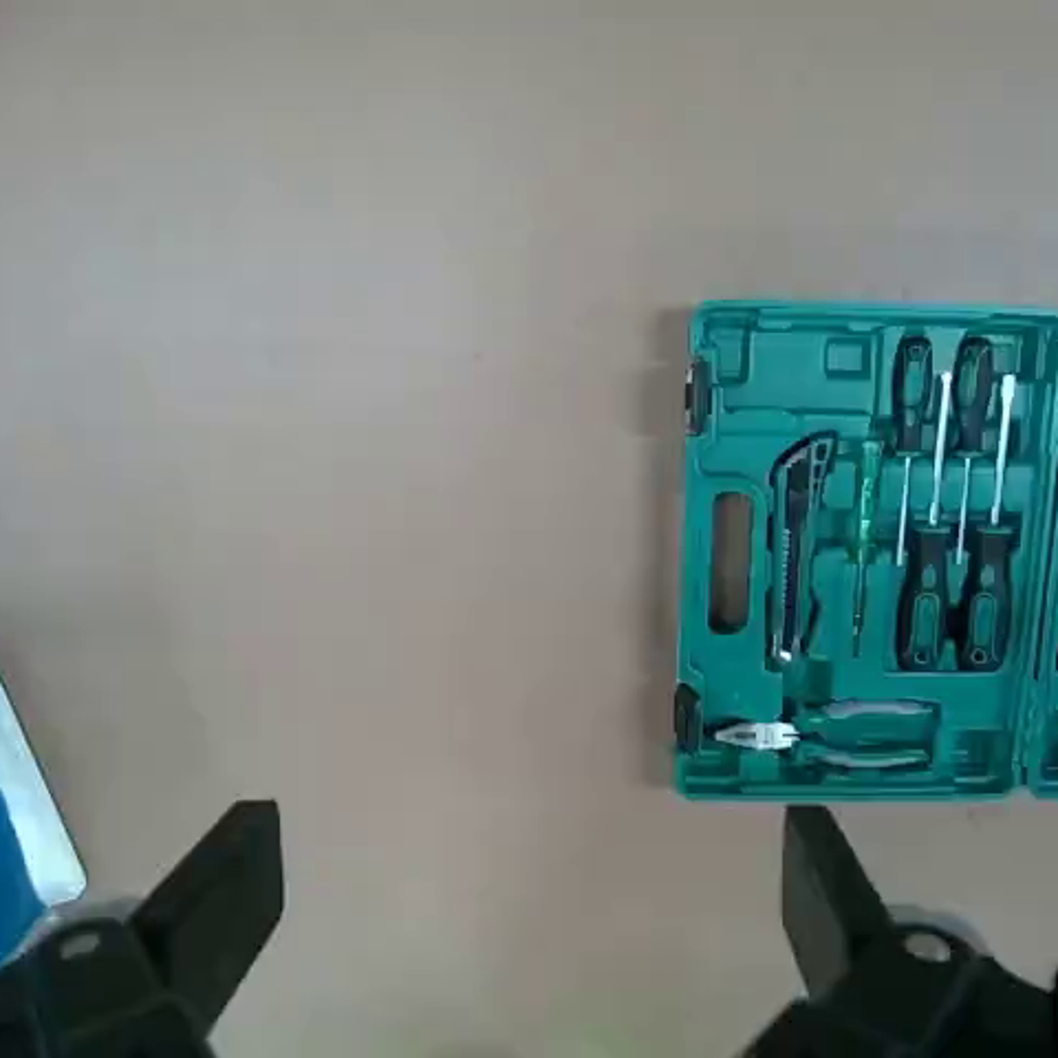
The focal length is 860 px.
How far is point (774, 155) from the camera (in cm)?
57.6
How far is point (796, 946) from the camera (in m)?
0.13
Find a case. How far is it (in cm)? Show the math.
Location: (792, 710)
Opposite edges: (979, 307), (979, 796)
Span in the image = 796 - 307 = 489 px
True span ≈ 35.5 cm
Distance from the camera = focal length × true span / span in the image = 860 × 35.5 / 489 = 62.4 cm
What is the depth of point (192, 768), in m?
0.65
